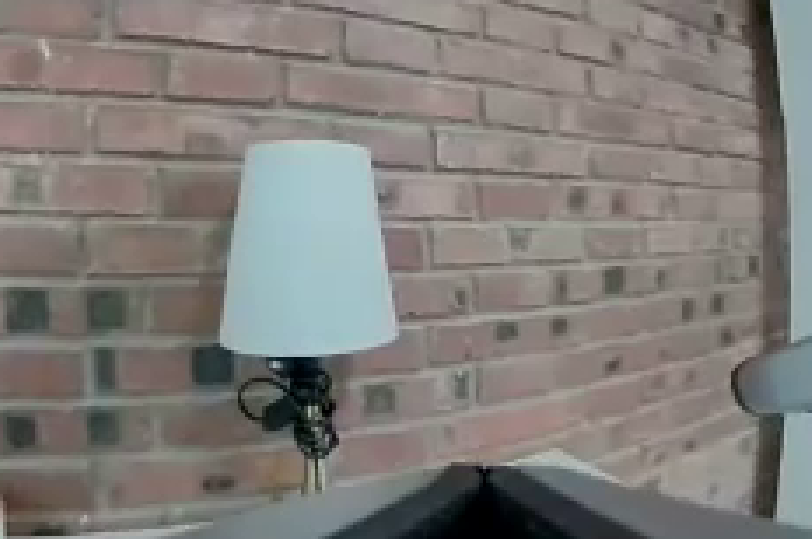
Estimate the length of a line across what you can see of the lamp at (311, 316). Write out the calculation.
Physical span ≈ 14.6 cm
Opposite edges: (222, 316), (397, 316)
Span in the image = 397 - 222 = 175 px
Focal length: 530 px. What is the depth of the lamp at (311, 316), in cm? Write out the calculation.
Distance from the camera = focal length * physical span / span in the image = 530 * 14.6 / 175 = 44.2 cm
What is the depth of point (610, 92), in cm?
78.2
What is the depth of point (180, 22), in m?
0.486
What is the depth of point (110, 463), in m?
0.432
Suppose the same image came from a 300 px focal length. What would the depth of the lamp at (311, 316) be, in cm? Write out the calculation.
Distance from the camera = focal length * physical span / span in the image = 300 * 14.6 / 175 = 25.0 cm
